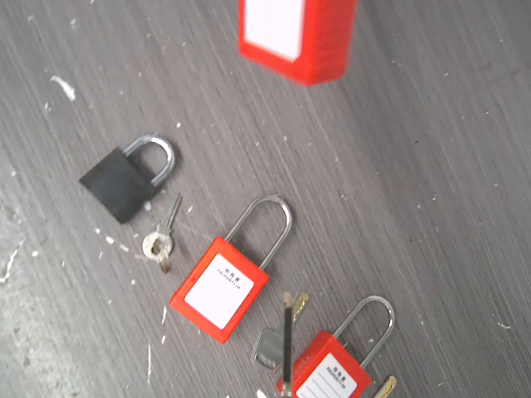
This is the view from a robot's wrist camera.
**Question:** If this photo were printed on clear film and viewed from the back, would the red padlock @ column 223, row 285 be on the left or right of the black padlock @ column 119, row 183?
**Answer:** Left.

**Question:** Tapping the black padlock @ column 119, row 183 on its right side as the camera sees it: will that move the black padlock @ column 119, row 183 away from the red padlock @ column 223, row 285?
**Answer:** Yes.

